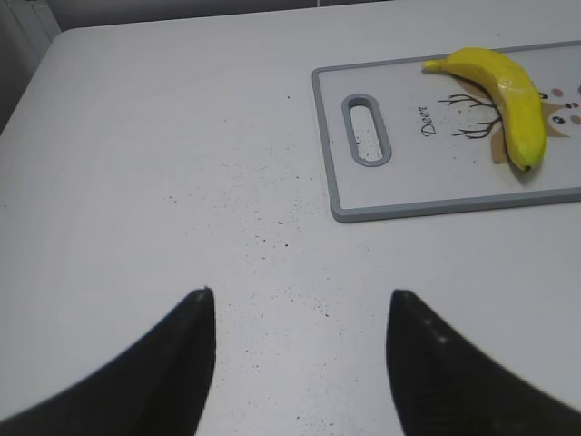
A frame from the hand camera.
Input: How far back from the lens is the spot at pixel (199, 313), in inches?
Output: It's about 4.0 inches away.
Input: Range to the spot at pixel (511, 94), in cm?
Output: The depth is 44.3 centimetres.
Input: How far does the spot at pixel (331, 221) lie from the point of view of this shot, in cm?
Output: Around 40.8 centimetres.
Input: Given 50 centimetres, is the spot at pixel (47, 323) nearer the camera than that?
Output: Yes
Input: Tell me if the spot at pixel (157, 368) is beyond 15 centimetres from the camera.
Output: No
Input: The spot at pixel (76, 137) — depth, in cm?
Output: The spot at pixel (76, 137) sits about 50.3 centimetres away.
